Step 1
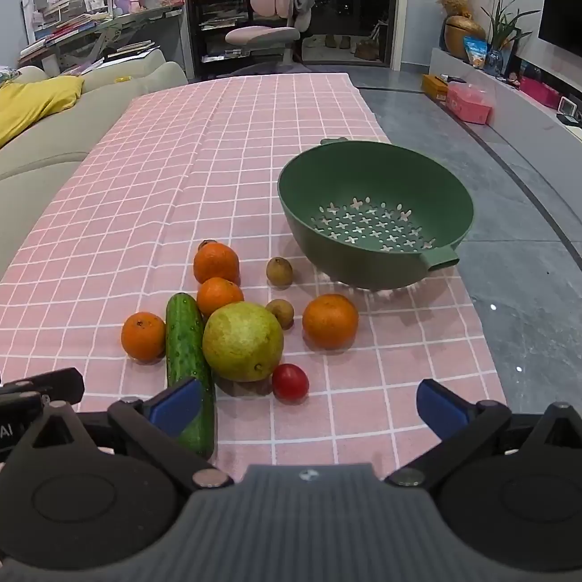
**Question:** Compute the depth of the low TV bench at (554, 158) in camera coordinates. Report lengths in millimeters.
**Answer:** 1192 millimetres

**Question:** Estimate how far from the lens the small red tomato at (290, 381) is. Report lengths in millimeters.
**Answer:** 251 millimetres

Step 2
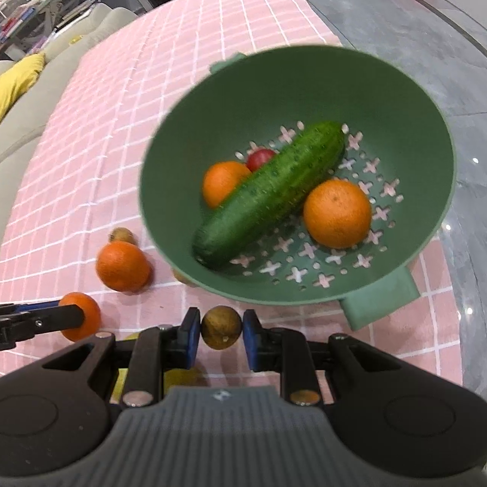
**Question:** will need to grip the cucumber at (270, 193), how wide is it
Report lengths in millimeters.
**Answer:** 37 millimetres

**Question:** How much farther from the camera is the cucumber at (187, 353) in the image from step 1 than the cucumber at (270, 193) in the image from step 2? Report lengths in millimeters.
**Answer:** 74 millimetres

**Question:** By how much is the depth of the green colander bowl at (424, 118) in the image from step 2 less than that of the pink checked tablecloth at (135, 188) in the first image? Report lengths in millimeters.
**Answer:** 333 millimetres

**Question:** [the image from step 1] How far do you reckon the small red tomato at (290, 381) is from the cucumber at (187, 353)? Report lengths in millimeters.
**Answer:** 84 millimetres

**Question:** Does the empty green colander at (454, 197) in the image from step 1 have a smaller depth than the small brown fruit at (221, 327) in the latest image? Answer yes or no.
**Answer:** no

